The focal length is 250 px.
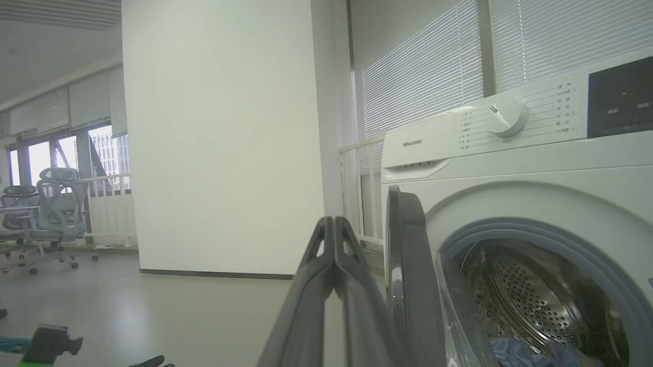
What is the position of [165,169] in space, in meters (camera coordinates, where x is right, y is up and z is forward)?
(-1.339, 0.285, 2.085)

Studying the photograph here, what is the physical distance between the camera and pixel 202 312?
4.871 ft

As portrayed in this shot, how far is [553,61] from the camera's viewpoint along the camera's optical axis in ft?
3.587

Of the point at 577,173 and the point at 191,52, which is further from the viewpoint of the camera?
the point at 191,52

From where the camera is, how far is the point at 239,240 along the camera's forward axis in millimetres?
2002

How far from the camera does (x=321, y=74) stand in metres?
1.858

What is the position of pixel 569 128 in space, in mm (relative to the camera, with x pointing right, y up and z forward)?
(306, 93, 299)

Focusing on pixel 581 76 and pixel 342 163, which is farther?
pixel 342 163

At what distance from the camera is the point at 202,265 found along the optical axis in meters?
2.084

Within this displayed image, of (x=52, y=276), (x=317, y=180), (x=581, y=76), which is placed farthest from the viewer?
(x=52, y=276)

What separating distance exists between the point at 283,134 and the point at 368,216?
98.1cm

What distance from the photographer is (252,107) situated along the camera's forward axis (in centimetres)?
188.4

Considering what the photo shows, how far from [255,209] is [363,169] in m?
0.985

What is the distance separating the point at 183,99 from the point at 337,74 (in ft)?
4.230

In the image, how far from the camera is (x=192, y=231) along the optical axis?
2079mm

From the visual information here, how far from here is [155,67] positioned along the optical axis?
2.031 m

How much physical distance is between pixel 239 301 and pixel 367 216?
3.946ft

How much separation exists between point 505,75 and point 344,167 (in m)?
1.274

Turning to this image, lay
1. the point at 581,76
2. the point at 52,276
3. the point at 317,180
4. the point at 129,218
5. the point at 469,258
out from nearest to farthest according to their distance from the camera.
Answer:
the point at 581,76 → the point at 469,258 → the point at 317,180 → the point at 52,276 → the point at 129,218

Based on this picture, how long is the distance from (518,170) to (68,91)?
465.2 cm

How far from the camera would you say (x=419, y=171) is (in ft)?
1.751

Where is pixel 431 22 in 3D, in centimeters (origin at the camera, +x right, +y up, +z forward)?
(71.0, 120.4, 162.3)

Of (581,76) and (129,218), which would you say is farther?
(129,218)
